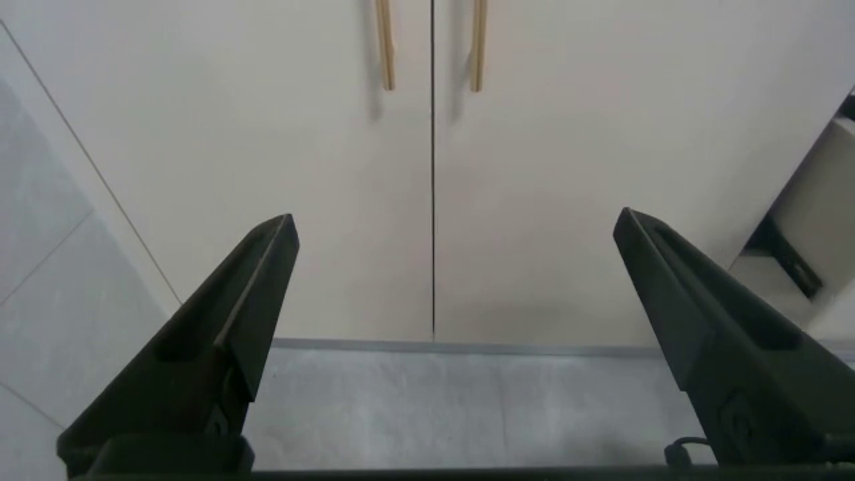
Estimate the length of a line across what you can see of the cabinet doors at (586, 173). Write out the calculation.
Actual size ≈ 38.8 cm
Edges: (436, 173), (792, 173)
Apparent size = 792 - 436 = 356 px
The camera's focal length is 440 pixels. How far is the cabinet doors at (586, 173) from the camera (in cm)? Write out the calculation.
Depth = focal length × actual size / apparent size = 440 × 38.8 / 356 = 48.0 cm
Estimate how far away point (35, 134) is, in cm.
44.1
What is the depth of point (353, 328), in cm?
67.3
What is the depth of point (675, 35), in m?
0.37
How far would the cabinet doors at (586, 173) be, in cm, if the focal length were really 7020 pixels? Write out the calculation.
Depth = focal length × actual size / apparent size = 7020 × 38.8 / 356 = 765.1 cm
